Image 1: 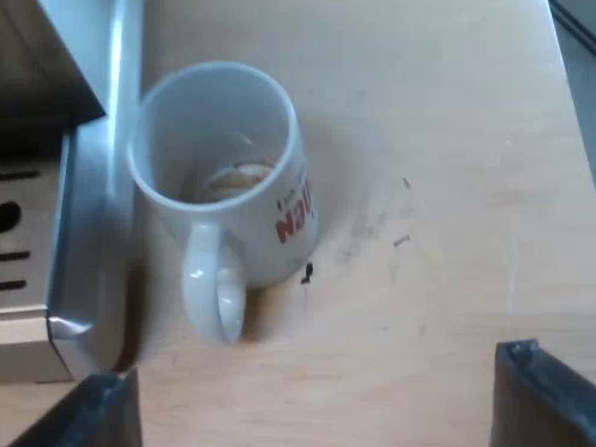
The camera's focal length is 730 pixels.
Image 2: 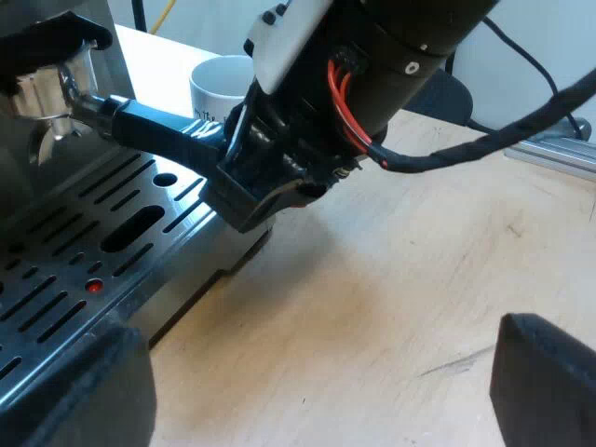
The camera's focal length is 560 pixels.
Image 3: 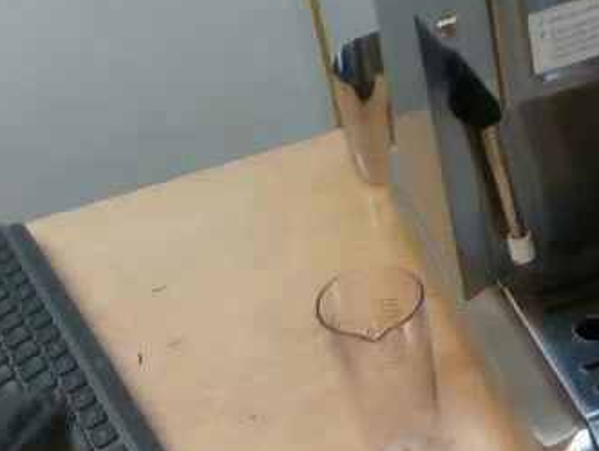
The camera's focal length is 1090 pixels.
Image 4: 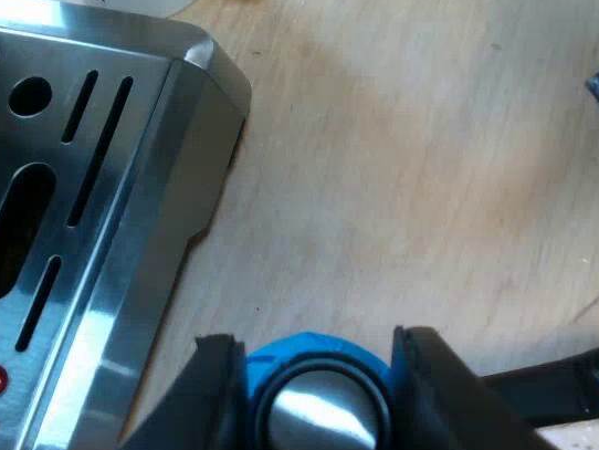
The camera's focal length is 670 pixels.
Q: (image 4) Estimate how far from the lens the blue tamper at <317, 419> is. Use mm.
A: 106 mm
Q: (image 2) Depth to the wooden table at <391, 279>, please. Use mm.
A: 456 mm
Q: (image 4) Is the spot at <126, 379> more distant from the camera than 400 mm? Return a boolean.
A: false
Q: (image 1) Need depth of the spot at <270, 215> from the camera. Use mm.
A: 349 mm
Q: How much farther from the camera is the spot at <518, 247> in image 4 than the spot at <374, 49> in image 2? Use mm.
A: 59 mm
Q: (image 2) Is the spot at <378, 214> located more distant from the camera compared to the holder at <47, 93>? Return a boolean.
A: true
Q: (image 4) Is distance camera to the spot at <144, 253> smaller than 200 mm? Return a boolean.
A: false
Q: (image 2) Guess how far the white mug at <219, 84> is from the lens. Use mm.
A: 535 mm
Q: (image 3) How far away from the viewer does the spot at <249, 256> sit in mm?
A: 769 mm
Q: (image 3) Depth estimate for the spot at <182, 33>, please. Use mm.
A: 1245 mm
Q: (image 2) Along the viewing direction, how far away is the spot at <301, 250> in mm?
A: 477 mm
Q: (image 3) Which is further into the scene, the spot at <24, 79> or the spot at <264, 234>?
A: the spot at <24, 79>
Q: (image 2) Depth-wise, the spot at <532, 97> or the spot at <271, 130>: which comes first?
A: the spot at <271, 130>
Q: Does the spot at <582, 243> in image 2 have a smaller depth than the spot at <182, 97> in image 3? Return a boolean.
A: true
